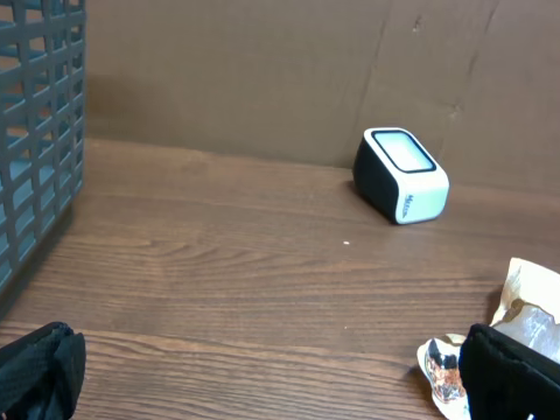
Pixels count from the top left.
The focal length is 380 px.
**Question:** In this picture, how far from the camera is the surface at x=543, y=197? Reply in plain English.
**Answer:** Roughly 66 centimetres.

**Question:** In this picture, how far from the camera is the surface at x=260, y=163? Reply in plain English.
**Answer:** Roughly 60 centimetres.

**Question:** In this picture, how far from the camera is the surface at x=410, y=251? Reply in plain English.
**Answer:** Roughly 45 centimetres.

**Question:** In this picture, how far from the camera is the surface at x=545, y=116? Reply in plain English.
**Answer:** Roughly 60 centimetres.

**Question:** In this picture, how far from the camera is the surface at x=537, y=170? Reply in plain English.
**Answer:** Roughly 65 centimetres.

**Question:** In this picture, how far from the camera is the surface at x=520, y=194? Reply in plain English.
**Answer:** Roughly 65 centimetres.

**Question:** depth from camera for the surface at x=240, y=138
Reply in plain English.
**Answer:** Around 61 centimetres.

